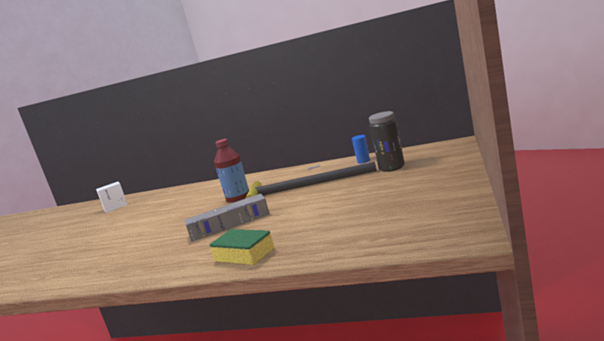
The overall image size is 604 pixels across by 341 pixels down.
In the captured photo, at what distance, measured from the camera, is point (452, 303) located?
1.90m

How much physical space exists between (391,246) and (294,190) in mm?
461

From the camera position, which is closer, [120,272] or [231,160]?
[120,272]

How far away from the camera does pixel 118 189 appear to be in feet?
4.95

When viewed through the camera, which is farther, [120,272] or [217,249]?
[120,272]

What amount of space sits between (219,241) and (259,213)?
0.20m

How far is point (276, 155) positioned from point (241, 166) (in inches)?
23.36

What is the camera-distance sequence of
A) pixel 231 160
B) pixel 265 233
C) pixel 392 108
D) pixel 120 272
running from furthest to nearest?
1. pixel 392 108
2. pixel 231 160
3. pixel 120 272
4. pixel 265 233

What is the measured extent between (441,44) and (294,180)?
2.393 ft

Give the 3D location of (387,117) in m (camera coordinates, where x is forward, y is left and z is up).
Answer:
(1.176, -0.203, 0.126)

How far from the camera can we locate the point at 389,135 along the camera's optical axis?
118.3cm

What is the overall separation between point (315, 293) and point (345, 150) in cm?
63.1

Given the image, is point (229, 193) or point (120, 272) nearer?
point (120, 272)

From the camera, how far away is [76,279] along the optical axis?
1046mm

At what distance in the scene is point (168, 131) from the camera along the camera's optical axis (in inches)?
76.79

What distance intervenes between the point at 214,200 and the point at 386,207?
20.90 inches

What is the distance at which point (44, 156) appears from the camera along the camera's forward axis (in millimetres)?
2133

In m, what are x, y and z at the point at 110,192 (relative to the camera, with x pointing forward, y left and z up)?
(1.498, 0.577, -0.068)

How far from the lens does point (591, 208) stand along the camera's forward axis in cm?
244.7

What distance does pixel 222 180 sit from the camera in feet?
4.19

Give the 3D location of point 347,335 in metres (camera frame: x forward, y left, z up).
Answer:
(1.959, -0.178, -0.652)

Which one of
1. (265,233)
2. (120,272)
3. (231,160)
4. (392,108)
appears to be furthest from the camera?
(392,108)

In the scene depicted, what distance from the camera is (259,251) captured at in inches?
35.84
